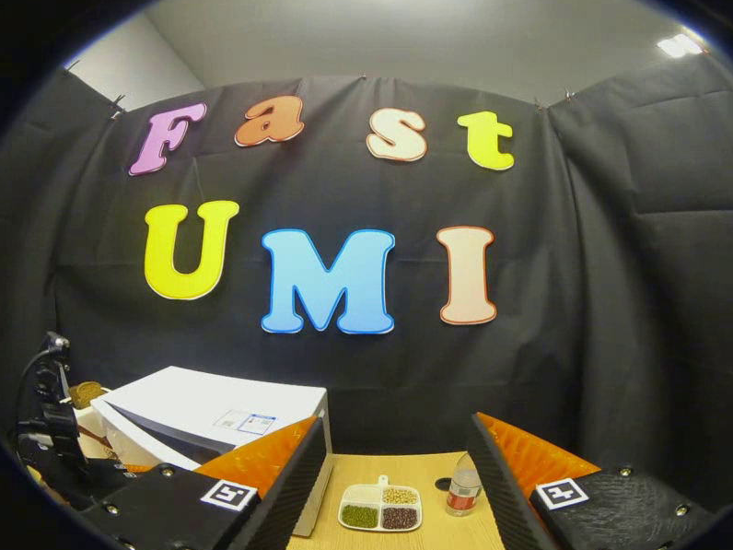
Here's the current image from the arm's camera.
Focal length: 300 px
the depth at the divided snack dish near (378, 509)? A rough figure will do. In this image, the depth of the divided snack dish near (378, 509) is roughly 39 centimeters.
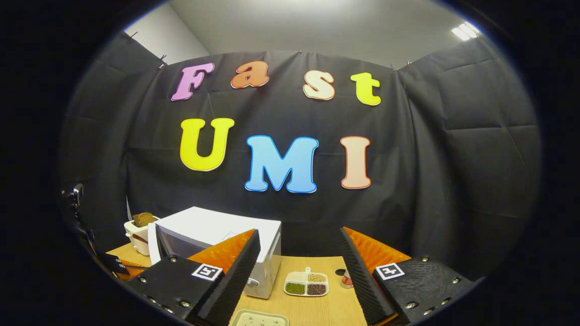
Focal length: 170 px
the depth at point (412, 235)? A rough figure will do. In this image, the depth of point (412, 235) is roughly 50 centimeters.
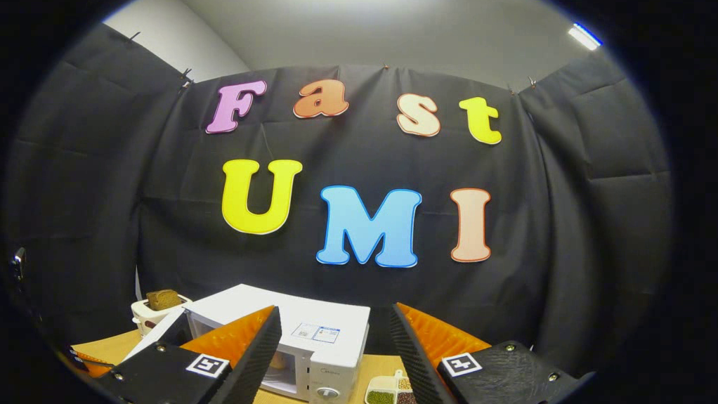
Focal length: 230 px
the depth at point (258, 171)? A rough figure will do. In this image, the depth of point (258, 171) is roughly 79 centimeters.
